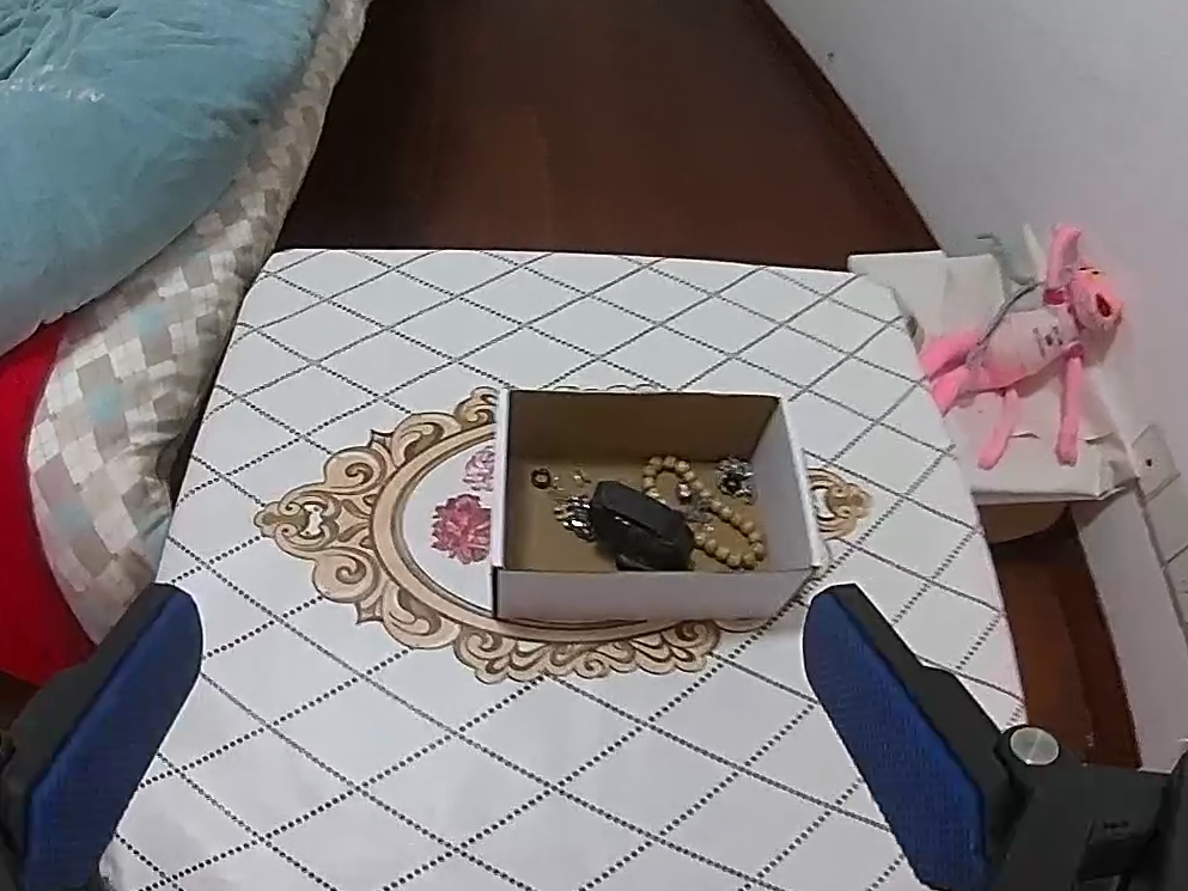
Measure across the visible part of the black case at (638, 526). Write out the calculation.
Actual size: about 5.7 cm
Edge pixels: (590, 526), (689, 526)
Size in pixels = 689 - 590 = 99 px
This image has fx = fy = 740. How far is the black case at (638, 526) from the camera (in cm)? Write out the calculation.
Distance from the camera = focal length * actual size / size in pixels = 740 * 5.7 / 99 = 42.6 cm
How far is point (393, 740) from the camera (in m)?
0.364
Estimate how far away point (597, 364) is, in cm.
53.7
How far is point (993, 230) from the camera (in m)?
1.008
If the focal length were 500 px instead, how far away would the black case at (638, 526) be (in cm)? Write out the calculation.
Distance from the camera = focal length * actual size / size in pixels = 500 * 5.7 / 99 = 28.8 cm
